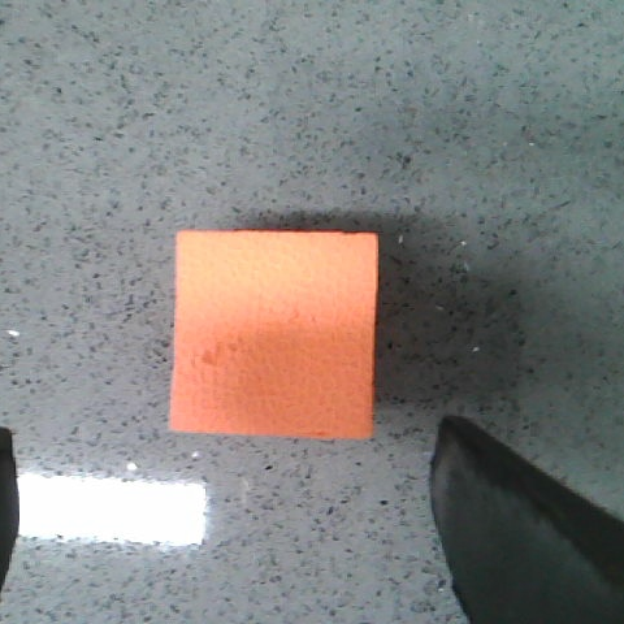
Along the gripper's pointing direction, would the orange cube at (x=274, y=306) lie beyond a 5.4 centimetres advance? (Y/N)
Y.
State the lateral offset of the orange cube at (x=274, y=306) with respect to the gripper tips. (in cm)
Right 1.2 centimetres.
